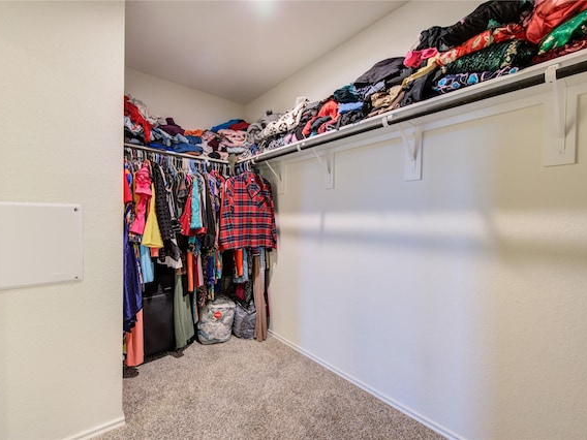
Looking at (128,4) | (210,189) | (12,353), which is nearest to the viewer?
(12,353)

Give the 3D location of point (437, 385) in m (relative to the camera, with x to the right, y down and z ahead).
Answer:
(0.80, 0.93, 1.51)

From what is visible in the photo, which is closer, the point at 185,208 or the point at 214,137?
the point at 185,208

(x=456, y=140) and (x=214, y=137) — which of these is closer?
(x=456, y=140)

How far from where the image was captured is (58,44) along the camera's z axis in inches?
50.6

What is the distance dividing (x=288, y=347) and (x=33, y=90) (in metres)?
2.47

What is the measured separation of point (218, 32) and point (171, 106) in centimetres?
102

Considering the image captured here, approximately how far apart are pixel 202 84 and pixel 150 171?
122 centimetres

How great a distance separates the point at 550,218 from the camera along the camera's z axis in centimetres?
118

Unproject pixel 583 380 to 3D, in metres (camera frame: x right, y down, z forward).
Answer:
(1.16, 0.65, 1.11)

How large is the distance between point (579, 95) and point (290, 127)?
1.58 metres

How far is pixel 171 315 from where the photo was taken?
87.9 inches

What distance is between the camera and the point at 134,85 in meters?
2.42

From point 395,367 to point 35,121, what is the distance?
94.4 inches

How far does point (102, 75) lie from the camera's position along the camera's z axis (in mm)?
1405

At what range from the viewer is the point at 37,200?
4.08ft

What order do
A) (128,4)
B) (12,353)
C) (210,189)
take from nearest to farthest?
(12,353)
(128,4)
(210,189)

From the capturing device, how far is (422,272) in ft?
5.18

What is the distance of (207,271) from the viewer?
242 centimetres

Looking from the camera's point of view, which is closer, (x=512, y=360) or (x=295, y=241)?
(x=512, y=360)

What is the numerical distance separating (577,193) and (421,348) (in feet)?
3.47

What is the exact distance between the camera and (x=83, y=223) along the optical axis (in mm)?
1360

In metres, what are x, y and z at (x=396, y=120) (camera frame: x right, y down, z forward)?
(0.55, -0.54, 1.46)
